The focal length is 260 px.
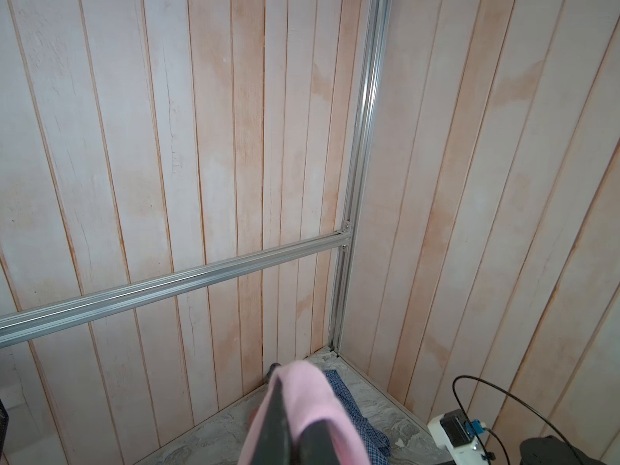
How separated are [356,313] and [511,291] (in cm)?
41.2

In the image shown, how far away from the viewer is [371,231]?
2.473 ft

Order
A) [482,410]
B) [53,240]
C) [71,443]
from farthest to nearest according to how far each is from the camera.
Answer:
[482,410] > [71,443] > [53,240]

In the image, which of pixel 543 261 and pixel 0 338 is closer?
pixel 0 338

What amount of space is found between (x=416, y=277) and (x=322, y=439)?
0.68m

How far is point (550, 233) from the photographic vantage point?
496 millimetres

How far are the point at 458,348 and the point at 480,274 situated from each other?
18.2 cm

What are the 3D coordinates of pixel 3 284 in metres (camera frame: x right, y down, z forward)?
(-0.430, 0.068, 0.335)

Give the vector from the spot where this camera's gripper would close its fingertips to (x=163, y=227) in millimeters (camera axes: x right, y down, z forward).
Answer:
(-263, -61, 369)

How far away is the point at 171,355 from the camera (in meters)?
0.53

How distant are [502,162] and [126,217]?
69.1 centimetres

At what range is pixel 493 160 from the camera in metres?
0.54

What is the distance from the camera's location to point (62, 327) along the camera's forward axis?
365mm

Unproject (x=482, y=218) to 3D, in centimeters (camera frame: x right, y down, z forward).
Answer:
(35.4, -2.6, 56.5)

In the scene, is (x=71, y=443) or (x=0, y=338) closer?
(x=0, y=338)

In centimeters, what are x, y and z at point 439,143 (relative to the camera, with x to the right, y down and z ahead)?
(28.2, -18.2, 59.7)

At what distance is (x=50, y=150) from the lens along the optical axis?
337 millimetres

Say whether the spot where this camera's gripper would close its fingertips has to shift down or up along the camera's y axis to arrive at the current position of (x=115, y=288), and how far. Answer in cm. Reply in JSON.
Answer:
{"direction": "down", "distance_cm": 3.8}

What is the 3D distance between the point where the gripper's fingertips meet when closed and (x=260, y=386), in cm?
75.4

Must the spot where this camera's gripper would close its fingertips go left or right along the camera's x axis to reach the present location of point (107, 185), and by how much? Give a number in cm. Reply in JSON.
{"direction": "left", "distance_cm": 31.1}

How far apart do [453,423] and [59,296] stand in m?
0.61

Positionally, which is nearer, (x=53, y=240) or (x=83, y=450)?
(x=53, y=240)

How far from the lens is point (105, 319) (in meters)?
0.43

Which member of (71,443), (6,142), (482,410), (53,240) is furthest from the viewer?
(482,410)

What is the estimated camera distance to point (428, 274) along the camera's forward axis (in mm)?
659

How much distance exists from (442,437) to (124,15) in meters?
0.70

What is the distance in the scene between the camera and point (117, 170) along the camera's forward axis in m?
0.39
